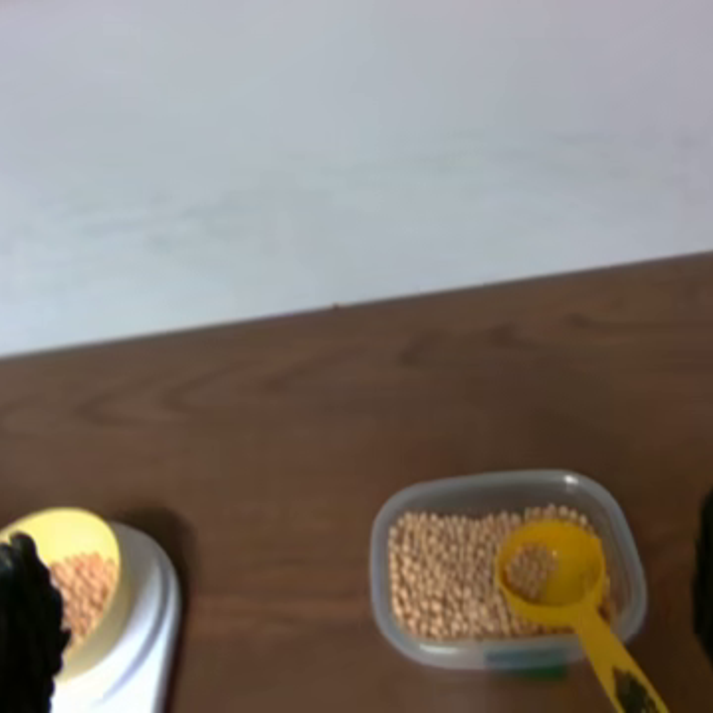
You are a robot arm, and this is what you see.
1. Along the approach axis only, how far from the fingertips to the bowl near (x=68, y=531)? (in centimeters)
Approx. 29.2 cm.
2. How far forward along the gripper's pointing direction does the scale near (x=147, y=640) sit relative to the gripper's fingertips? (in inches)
Approx. 9.4 in.
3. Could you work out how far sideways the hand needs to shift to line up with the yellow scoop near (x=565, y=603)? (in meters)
Right 0.125 m.
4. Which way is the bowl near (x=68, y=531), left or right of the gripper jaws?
Left.
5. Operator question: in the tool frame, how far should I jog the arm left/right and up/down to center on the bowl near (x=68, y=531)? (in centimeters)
Left 20.5 cm, down 23.6 cm.
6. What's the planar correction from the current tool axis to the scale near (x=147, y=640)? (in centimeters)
Left 13.9 cm, down 28.5 cm.
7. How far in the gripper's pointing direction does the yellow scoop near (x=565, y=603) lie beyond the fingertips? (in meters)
Approx. 0.210 m.
